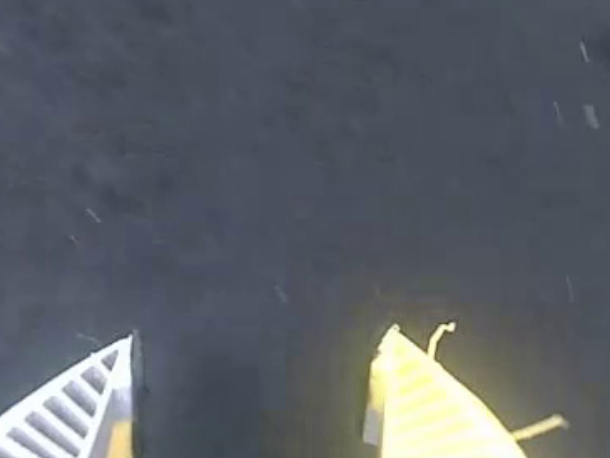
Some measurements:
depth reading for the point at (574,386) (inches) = 8.8
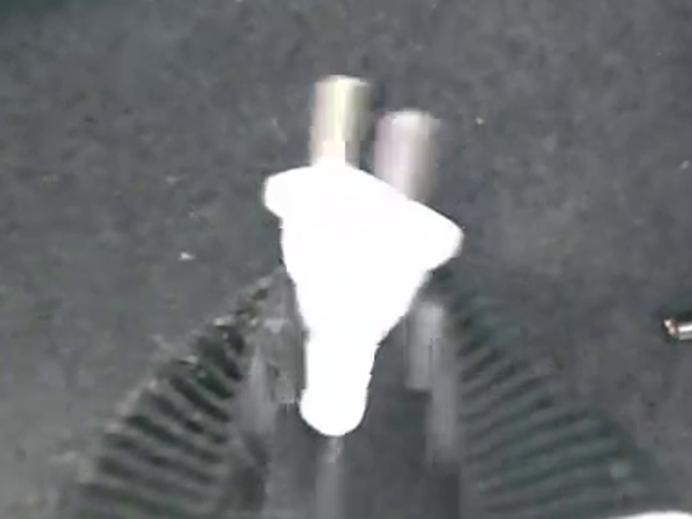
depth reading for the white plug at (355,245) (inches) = 4.4
